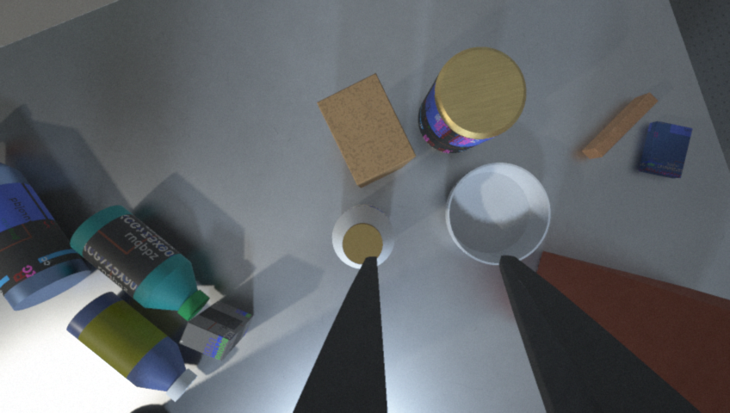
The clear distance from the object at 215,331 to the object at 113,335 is 1.4 in.
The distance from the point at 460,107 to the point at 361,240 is 5.2 in.
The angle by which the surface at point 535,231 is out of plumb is 9 deg.
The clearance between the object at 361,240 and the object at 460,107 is 3.5 in.
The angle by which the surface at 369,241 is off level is 0 deg.
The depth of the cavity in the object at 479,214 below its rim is 1.2 in.
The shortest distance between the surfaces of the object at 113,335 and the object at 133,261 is 0.8 in.
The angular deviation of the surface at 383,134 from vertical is 90 deg.
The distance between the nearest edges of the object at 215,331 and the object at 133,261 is 0.2 in.
